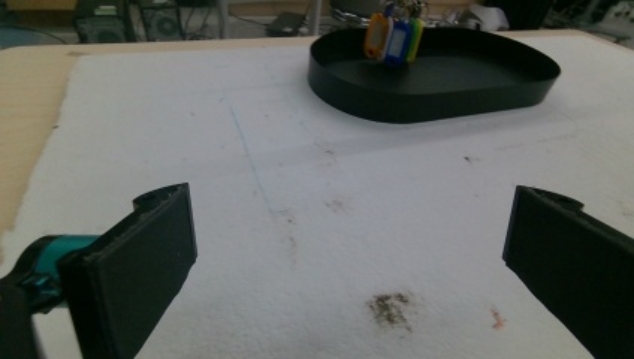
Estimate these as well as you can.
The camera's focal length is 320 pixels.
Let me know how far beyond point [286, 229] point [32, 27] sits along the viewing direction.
About 168.7 cm.

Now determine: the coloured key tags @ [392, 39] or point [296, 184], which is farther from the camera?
It's the coloured key tags @ [392, 39].

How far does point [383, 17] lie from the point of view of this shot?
Estimated at 35.1 cm.

